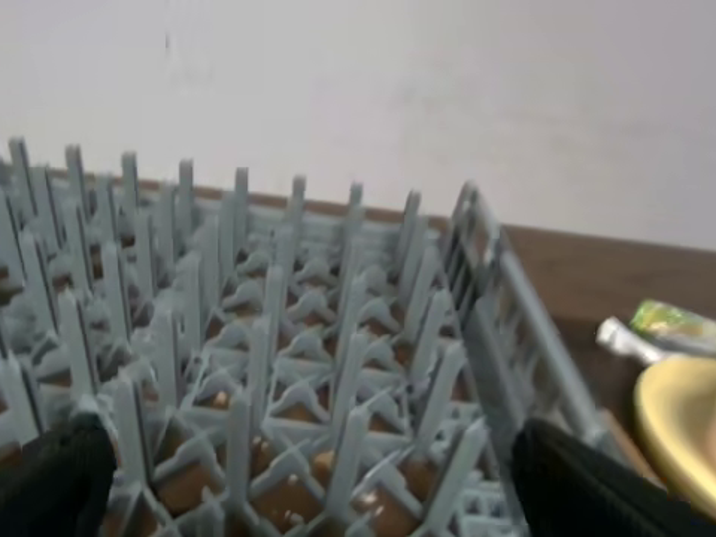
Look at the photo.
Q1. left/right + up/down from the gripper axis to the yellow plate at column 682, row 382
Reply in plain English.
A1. Move 29.3 cm right and 17.6 cm down.

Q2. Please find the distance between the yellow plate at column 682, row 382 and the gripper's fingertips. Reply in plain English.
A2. It measures 41.3 cm.

